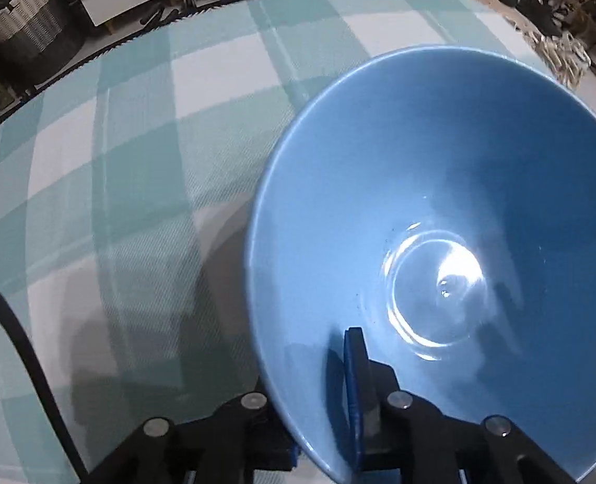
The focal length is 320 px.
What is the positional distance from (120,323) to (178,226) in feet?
0.225

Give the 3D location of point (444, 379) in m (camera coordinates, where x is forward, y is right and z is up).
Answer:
(0.137, 0.072, -0.069)

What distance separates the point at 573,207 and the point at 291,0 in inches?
11.40

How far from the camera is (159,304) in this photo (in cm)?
16.8

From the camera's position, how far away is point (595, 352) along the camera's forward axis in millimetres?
92

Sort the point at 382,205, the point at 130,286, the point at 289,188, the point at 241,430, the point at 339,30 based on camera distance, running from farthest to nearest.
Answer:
the point at 339,30
the point at 130,286
the point at 382,205
the point at 289,188
the point at 241,430

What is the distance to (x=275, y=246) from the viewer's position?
0.088 meters

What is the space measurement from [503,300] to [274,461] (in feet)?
0.452

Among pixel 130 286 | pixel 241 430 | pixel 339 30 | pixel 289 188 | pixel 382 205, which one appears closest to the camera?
pixel 241 430

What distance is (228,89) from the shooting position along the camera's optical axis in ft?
0.691

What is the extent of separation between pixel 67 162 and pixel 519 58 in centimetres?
41.3

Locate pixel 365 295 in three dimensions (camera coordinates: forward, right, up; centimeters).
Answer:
(14.0, 3.0, -2.4)

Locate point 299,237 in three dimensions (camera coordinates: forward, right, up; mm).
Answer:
(100, 0, 1)

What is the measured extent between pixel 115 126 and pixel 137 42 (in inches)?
4.37

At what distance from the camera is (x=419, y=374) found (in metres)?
0.138

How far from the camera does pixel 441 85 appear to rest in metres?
0.108

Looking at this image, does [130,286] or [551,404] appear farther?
[130,286]

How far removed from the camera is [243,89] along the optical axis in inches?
8.26

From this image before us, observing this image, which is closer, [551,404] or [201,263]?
[551,404]

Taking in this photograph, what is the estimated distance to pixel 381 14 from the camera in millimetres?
234

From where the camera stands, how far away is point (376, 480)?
0.213 feet

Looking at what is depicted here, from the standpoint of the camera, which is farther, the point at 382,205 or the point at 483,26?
the point at 483,26

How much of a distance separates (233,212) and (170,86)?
0.128m
